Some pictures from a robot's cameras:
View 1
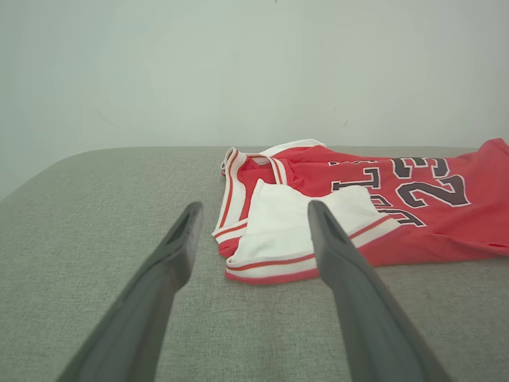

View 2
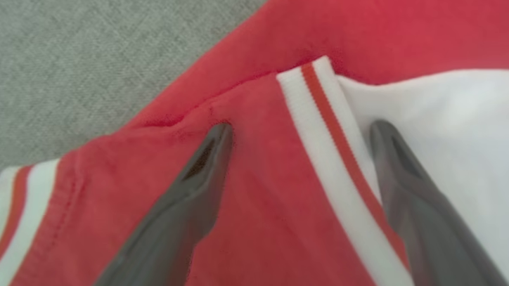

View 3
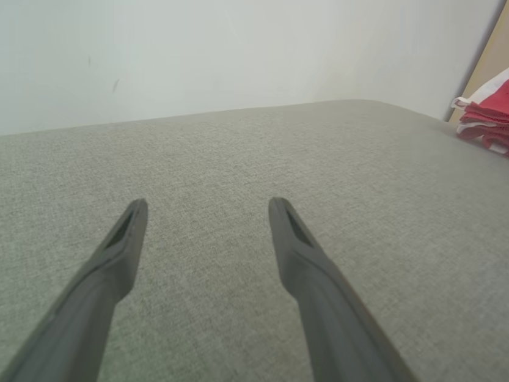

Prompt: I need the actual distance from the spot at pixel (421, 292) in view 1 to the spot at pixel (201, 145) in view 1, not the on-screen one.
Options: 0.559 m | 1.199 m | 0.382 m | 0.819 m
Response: 0.559 m

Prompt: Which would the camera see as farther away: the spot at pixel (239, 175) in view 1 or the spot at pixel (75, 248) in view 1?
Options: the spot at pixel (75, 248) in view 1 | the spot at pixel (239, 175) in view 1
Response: the spot at pixel (239, 175) in view 1

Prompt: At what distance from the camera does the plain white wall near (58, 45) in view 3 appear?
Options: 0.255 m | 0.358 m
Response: 0.358 m

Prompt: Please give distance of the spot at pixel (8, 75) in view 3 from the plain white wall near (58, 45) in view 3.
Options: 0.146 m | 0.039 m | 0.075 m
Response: 0.075 m

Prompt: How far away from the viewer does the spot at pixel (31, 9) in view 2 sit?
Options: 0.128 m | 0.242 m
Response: 0.128 m

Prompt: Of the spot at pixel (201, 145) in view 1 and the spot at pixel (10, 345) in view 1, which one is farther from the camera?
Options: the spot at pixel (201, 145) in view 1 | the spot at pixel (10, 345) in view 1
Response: the spot at pixel (201, 145) in view 1

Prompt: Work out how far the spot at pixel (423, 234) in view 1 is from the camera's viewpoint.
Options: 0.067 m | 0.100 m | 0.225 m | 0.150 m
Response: 0.225 m

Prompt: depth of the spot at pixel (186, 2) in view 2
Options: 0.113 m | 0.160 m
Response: 0.113 m

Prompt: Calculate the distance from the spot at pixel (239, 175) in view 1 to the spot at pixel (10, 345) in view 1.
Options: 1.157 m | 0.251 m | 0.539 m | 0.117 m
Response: 0.251 m

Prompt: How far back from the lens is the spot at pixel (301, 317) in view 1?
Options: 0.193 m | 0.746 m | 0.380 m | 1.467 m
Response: 0.193 m

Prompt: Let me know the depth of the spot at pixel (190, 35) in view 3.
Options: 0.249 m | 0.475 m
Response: 0.475 m

